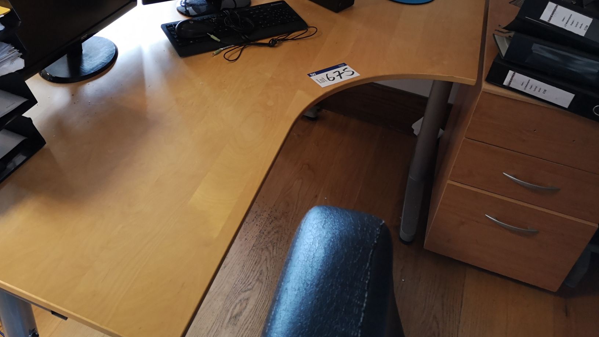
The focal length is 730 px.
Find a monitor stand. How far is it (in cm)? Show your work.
Pixel: (82, 61)
Edges: (42, 78), (116, 46)
Size in pixels = √((116 - 42)² + (78 - 46)²) = 81 px
Real size ≈ 22.1 cm
Distance = focal length · real size / size in pixels = 730 · 22.1 / 81 = 199.2 cm
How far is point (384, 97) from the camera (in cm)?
289.5
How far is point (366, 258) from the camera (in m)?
1.074
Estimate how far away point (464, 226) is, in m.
2.293
